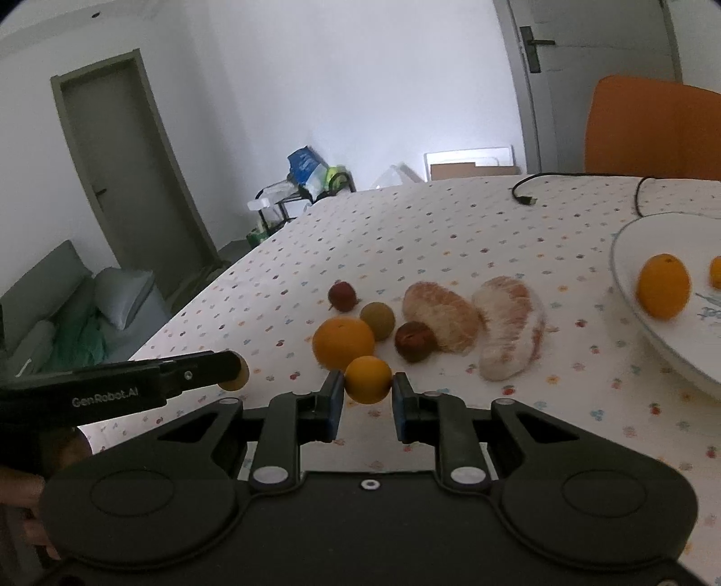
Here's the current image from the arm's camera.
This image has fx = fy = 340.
How wide is the small orange at (369, 377), so I know how far to open the claw in cm?
1.8 centimeters
From this vantage point, how far off is the small orange at (369, 377) in cm?
12.3 centimeters
